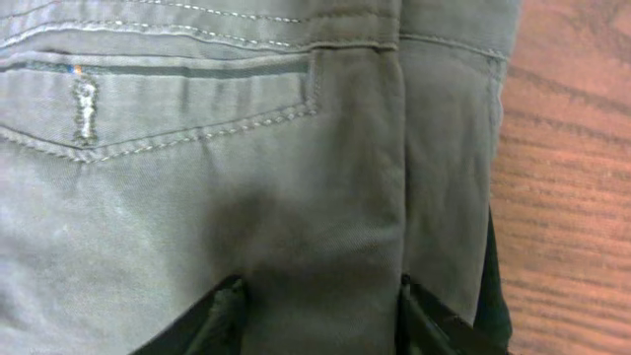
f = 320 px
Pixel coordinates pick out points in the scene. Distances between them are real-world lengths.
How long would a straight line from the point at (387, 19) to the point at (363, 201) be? 0.054 meters
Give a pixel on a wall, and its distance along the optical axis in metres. wall not visible
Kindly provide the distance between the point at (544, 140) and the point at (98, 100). 0.164 meters
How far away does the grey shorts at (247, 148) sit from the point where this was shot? 0.090 meters
